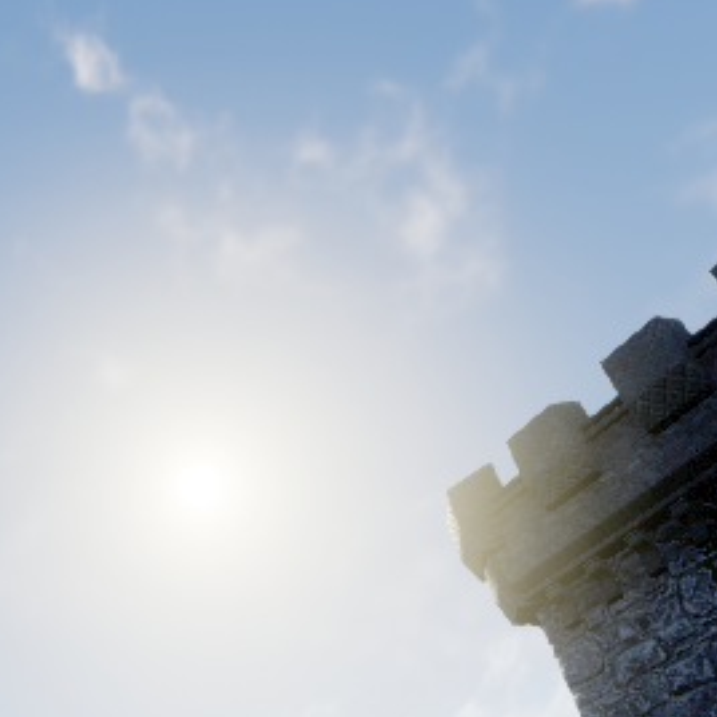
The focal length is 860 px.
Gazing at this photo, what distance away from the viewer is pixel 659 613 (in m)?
16.6

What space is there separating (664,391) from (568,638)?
17.0 ft

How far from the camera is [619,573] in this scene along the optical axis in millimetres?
17522

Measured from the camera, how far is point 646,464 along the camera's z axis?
17455 mm

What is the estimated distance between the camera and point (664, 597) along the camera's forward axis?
1669 cm

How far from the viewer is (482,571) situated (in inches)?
775

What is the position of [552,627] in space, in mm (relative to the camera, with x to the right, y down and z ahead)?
(3853, 5730, 18148)

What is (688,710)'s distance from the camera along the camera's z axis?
1558 centimetres

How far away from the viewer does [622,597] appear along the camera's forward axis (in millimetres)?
17273

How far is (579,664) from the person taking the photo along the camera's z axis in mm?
17395

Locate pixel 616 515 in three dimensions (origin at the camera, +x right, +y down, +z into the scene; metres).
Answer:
(4.79, 3.21, 17.47)

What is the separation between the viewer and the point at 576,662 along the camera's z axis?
17456 mm

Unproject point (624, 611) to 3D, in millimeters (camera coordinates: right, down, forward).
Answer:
(4938, 5032, 17151)

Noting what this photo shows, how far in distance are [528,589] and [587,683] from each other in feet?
7.19

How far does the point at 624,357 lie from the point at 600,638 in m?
5.51
